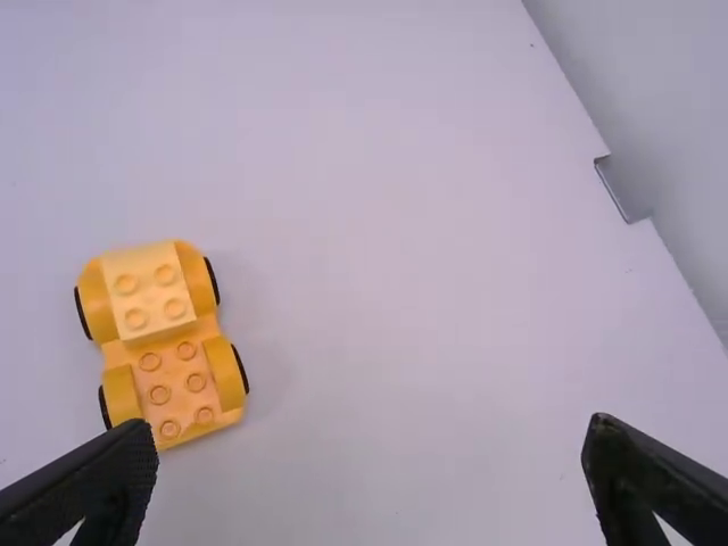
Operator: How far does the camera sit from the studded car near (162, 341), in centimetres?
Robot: 20.4 cm
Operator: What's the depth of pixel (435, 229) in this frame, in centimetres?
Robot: 30.5 cm
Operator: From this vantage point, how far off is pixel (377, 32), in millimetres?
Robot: 351 mm
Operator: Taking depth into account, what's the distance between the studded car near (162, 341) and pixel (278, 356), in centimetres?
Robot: 6.1 cm
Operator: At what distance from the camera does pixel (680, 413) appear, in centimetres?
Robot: 32.4 cm
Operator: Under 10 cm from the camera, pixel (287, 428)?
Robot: No
